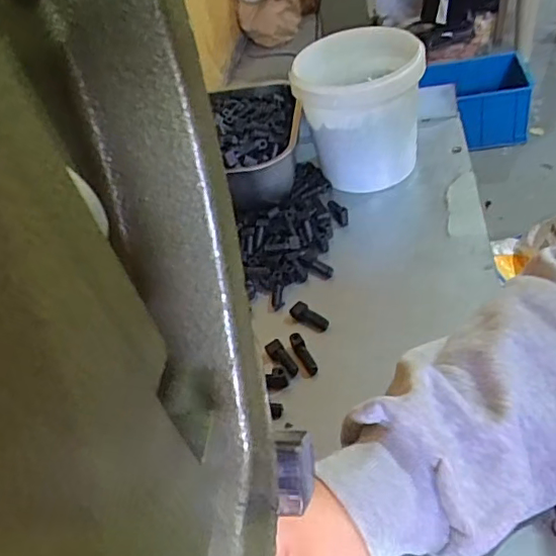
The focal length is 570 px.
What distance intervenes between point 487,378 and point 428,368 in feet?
0.104

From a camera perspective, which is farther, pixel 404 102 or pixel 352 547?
pixel 404 102

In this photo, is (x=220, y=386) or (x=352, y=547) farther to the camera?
(x=352, y=547)

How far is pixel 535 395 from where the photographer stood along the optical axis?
1.021ft

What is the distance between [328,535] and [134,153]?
197 millimetres

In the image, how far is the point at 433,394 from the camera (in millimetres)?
308

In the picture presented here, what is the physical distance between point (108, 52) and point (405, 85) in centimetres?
41.6

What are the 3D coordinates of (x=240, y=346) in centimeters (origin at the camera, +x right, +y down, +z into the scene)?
(-1.0, 1.8, 15.3)

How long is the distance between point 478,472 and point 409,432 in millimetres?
43

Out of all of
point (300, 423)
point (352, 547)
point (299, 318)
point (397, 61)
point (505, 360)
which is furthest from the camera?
point (397, 61)

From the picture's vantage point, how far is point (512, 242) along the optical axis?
1.425 meters

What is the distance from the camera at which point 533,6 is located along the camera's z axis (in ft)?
7.213

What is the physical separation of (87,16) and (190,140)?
0.115 feet

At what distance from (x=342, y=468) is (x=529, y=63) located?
7.722 feet

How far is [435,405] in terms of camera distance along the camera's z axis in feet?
1.007

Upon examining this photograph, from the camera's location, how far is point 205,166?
14.3cm

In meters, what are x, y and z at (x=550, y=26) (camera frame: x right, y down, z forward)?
(1.077, -0.993, 2.249)

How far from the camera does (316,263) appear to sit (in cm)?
51.8

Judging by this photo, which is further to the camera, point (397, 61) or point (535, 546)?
point (397, 61)

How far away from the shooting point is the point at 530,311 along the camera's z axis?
0.335 meters

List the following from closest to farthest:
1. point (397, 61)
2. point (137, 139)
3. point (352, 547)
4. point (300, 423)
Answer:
point (137, 139)
point (352, 547)
point (300, 423)
point (397, 61)

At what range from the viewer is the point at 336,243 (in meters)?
0.532

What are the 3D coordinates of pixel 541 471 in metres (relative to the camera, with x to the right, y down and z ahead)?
(0.147, 0.108, 0.317)
